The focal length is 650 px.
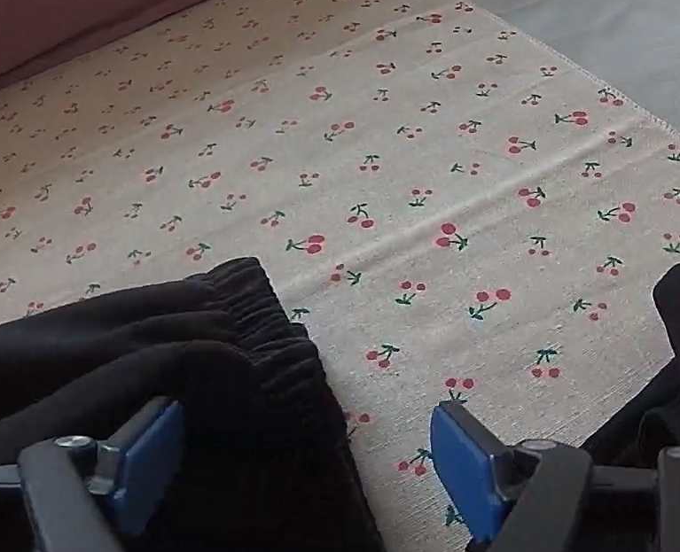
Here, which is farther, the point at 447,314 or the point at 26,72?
the point at 26,72

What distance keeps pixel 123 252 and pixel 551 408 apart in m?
0.211

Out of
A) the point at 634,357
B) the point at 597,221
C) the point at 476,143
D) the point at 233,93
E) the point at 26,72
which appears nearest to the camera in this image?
the point at 634,357

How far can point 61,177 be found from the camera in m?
0.380

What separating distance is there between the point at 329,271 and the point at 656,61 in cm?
23.1

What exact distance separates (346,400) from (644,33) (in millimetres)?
299

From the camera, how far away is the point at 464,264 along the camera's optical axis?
262mm

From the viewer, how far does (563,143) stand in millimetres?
305

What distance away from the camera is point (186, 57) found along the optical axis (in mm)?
468

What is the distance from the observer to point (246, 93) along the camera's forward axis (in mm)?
396

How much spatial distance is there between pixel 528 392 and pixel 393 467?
5.2cm

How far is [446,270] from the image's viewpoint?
0.858ft

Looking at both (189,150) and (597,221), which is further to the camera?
(189,150)

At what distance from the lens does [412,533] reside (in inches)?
7.08

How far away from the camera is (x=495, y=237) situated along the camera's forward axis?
0.269 m

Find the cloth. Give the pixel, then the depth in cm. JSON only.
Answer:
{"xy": [417, 187], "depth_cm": 30.4}

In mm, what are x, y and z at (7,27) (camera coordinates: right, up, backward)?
(-275, 207, -478)

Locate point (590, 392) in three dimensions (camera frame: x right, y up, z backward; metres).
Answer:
(0.083, -0.039, -0.209)
